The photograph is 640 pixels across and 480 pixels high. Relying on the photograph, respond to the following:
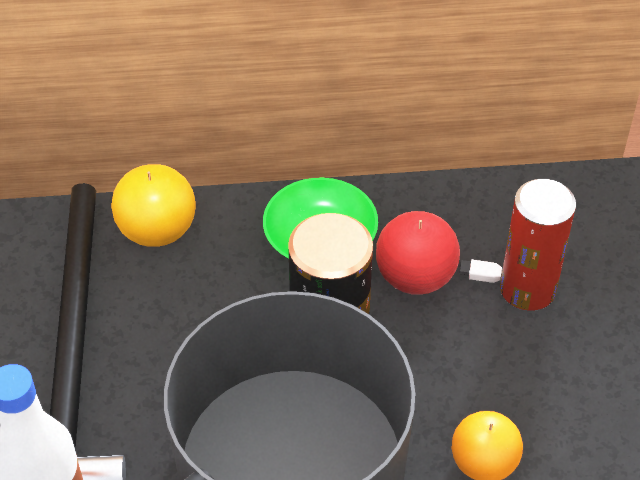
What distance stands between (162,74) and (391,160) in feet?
1.129

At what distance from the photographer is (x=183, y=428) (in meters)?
1.132

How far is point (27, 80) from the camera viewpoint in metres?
1.613

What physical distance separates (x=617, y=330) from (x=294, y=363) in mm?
304

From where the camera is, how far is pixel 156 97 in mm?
1655

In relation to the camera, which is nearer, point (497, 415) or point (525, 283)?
point (497, 415)

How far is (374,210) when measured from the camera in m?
1.293

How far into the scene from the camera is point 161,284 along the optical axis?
1265mm

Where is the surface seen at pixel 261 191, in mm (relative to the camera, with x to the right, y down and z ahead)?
(-59, -49, 1340)

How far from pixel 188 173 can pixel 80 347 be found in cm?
60.4

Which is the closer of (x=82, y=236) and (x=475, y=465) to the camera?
(x=475, y=465)

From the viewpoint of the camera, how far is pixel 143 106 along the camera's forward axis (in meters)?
1.665

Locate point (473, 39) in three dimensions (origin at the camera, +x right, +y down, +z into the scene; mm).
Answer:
(189, -247, 1627)

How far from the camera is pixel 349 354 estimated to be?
45.43 inches

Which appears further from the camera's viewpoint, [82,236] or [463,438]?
[82,236]

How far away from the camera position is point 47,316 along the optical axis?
1.241m

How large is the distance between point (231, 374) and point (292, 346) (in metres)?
0.060
